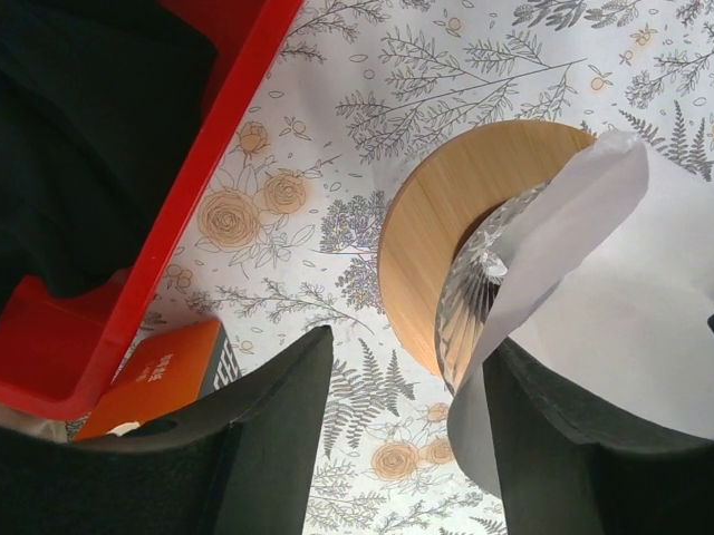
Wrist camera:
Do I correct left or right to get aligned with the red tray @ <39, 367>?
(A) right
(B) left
(B) left

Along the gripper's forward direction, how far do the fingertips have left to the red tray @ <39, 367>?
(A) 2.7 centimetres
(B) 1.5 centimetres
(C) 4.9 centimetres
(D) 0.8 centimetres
(C) 4.9 centimetres

